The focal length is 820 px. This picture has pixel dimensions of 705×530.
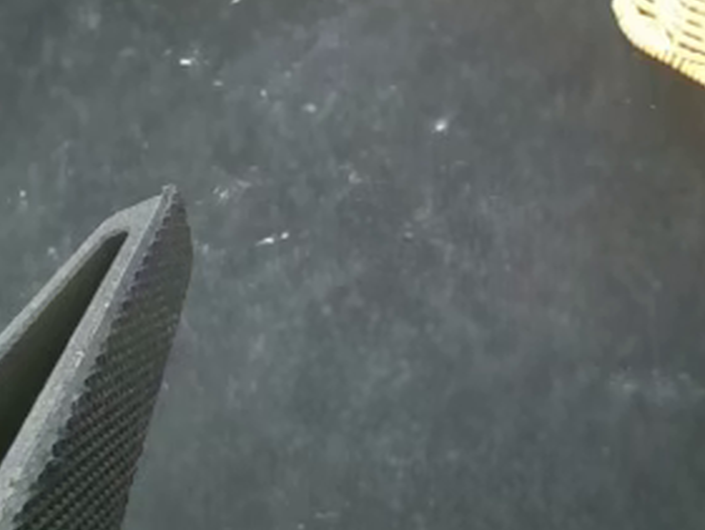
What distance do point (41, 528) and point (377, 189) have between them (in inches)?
8.57

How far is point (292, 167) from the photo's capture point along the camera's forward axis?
304mm

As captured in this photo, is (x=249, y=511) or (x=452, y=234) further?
(x=452, y=234)

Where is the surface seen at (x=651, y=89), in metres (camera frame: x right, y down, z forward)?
(0.106, -0.062, 0.281)

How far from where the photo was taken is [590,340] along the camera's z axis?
245mm

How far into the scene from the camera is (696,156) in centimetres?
26.5

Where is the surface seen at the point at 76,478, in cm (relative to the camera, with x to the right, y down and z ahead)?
(-2.9, 2.3, 9.0)

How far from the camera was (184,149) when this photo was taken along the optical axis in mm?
321

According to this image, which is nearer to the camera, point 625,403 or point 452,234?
point 625,403

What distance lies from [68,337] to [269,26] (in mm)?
262

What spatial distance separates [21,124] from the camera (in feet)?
1.147

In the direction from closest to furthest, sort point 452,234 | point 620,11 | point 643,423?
point 643,423 → point 452,234 → point 620,11

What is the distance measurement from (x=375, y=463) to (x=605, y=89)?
6.08 inches

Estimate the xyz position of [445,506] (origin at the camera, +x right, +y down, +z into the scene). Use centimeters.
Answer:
(2.7, 6.9, 23.3)

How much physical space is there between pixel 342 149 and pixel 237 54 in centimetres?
7.2

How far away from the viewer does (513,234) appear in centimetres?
26.8

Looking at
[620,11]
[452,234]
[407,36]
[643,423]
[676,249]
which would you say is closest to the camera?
[643,423]

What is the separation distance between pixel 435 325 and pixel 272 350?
0.054 m

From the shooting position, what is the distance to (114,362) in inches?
3.96

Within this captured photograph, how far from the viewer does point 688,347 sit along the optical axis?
23.5 cm

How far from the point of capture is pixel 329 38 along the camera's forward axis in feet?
1.084

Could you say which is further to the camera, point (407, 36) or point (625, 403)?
point (407, 36)
